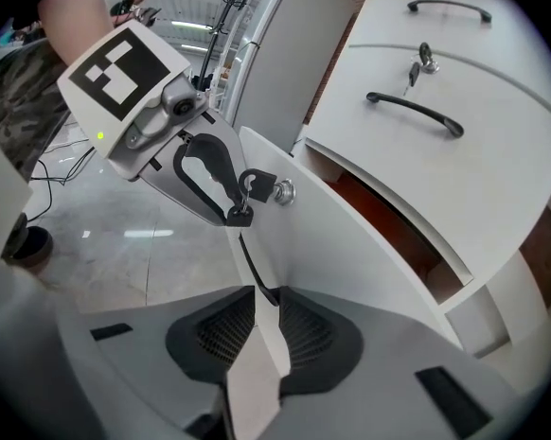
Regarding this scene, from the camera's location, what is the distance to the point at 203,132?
11.7cm

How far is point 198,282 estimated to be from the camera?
0.247 m

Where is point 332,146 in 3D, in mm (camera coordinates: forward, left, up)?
(194, -87, 110)

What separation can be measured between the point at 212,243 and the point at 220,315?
0.964 ft

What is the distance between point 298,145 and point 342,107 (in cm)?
101.2

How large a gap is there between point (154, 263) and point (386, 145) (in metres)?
0.423

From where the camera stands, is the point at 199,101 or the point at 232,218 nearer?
the point at 199,101

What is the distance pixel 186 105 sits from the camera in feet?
0.268

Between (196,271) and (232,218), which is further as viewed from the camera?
(196,271)

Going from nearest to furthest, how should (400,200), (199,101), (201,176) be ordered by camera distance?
(199,101) → (400,200) → (201,176)

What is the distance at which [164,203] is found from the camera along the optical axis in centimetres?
35.1

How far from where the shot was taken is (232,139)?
0.448 ft

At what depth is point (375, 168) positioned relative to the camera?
0.482 feet

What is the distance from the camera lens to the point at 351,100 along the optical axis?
0.512ft

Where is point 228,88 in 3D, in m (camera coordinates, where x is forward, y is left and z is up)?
(0.769, 0.323, 0.938)

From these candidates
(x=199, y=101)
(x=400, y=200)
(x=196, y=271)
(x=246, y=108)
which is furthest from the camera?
(x=246, y=108)

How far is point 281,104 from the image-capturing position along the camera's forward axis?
32.75 inches

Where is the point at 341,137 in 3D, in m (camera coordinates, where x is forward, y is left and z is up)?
(0.181, -0.096, 0.118)

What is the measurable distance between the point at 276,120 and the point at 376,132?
991 millimetres

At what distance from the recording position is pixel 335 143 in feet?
0.623

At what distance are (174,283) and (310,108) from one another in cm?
131.6

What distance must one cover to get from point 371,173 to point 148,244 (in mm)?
424

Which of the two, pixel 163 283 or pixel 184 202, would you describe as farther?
pixel 163 283
